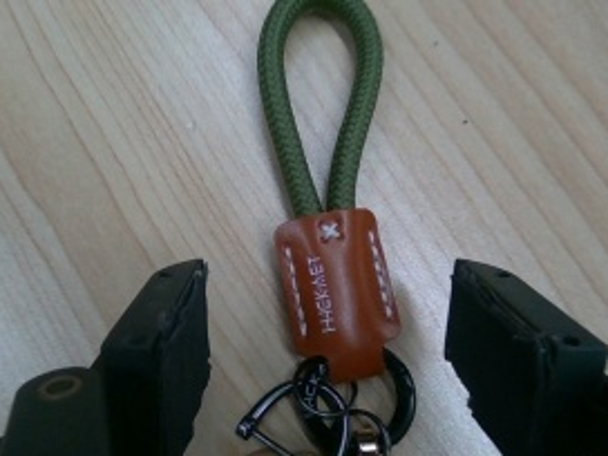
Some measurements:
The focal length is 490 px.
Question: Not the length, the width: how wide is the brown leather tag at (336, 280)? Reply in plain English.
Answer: I'd say 1.0 in.

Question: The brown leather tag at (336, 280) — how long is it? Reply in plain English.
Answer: Estimated 1.5 in.

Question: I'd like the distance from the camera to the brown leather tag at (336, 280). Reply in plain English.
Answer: I'd estimate 4.4 in.

